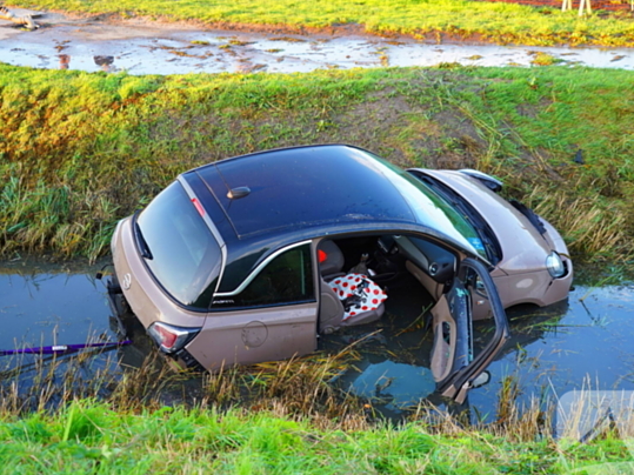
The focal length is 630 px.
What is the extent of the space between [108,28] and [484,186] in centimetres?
1307

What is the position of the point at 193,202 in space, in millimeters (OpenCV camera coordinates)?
(-958, -269, 4919)

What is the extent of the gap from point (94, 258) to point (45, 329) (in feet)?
4.78

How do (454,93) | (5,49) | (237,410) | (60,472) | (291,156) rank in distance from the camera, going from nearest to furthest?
1. (60,472)
2. (237,410)
3. (291,156)
4. (454,93)
5. (5,49)

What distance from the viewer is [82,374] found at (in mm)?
4954

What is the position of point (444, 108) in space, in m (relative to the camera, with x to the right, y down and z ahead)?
(1.78, -1.81, 8.83)

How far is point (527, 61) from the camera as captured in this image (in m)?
12.7

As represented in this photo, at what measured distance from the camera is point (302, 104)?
8920 mm

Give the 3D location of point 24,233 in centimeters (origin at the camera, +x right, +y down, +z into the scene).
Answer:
(-326, -4, 709)

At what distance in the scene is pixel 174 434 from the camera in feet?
11.9

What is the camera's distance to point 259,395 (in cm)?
469

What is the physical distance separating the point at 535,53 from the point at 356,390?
36.3ft

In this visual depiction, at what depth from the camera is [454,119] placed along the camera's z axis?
8694 millimetres

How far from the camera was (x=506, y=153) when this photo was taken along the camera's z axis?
27.0ft

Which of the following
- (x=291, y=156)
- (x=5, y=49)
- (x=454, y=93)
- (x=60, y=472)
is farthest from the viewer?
(x=5, y=49)

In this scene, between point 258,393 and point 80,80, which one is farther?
point 80,80

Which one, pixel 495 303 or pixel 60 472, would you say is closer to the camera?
pixel 60 472

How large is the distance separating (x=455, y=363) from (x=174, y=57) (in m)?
10.3

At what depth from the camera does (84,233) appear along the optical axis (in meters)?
7.09

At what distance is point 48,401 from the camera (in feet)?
15.3

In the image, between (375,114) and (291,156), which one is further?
(375,114)

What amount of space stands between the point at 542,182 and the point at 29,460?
6.71m

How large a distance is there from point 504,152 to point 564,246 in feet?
8.25
